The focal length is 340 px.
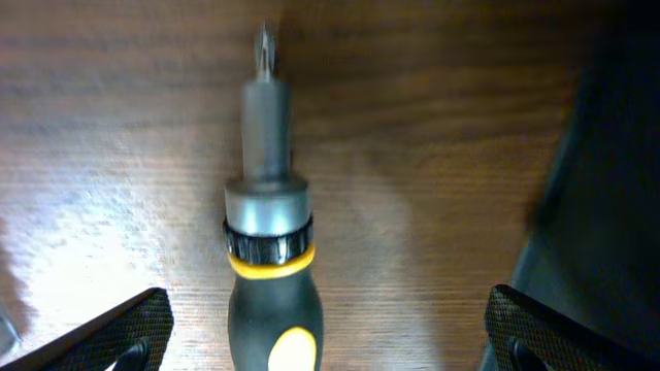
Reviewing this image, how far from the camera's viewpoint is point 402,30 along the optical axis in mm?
84

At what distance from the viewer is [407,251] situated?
11.5 centimetres

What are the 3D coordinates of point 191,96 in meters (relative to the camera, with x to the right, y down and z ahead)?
(-0.037, -0.024, 0.089)

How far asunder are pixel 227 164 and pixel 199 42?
3.3cm

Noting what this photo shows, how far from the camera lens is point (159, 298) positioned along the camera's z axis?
90mm

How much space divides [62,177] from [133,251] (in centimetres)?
3.1

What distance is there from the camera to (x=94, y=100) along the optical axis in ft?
0.290

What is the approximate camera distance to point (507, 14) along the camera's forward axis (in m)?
0.083

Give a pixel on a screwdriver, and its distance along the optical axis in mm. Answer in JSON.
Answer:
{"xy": [270, 257], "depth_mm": 83}

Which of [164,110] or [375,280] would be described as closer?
[164,110]

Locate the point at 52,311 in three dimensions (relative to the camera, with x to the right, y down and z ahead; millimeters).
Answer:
(-102, 46, 122)

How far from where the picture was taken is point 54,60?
0.275 feet

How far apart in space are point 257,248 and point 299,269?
0.013m

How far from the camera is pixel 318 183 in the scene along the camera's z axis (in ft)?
0.334

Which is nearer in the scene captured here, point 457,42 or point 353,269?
point 457,42

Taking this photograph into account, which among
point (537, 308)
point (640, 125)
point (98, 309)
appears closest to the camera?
point (537, 308)

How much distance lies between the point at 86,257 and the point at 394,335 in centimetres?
11.5

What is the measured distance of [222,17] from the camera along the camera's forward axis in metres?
0.081
